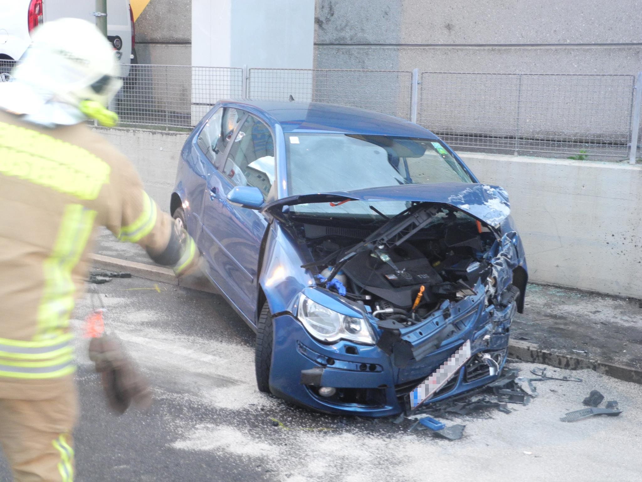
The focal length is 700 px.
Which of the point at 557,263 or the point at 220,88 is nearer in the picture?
the point at 557,263

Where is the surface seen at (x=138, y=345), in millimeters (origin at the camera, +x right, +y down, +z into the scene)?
(-1326, 759, 5082)

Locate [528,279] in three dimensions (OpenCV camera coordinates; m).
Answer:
(2.08, 0.38, 6.98)

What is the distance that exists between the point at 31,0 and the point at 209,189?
8445mm

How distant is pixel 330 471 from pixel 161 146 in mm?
6482

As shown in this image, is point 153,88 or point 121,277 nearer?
point 121,277

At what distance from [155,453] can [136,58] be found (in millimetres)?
11238

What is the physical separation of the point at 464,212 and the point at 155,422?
7.03 ft

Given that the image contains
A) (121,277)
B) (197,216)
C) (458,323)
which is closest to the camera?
(458,323)

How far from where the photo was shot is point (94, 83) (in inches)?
83.4

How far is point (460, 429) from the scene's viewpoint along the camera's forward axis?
4012 millimetres

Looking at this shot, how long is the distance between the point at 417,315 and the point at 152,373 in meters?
1.80

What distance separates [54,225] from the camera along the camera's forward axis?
2002 millimetres

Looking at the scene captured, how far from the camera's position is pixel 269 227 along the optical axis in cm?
441

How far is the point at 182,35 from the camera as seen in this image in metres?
12.8

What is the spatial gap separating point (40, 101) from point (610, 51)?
336 inches

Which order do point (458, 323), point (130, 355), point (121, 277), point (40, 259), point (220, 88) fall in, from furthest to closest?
1. point (220, 88)
2. point (121, 277)
3. point (130, 355)
4. point (458, 323)
5. point (40, 259)

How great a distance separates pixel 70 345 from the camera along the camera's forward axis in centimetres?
216

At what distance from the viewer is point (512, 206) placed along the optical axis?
6883 millimetres

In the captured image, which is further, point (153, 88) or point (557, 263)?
point (153, 88)

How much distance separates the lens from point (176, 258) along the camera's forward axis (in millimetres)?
2488

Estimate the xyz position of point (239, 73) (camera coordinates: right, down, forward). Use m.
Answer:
(-1.03, -2.11, 8.84)

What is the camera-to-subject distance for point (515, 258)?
4668 mm
